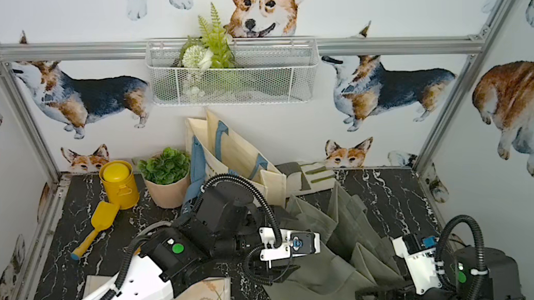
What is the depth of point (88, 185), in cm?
121.6
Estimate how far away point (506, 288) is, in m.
0.476
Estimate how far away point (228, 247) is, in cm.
57.2
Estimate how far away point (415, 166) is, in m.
1.273
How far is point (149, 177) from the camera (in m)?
1.052
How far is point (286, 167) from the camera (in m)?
1.242
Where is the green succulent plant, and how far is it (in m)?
(171, 166), 1.050 m
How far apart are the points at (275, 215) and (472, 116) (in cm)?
75.0
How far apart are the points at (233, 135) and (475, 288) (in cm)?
66.0
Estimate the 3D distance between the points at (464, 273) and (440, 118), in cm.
77.5
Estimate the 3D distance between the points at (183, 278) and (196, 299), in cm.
43.2
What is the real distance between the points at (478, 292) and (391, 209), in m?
0.683
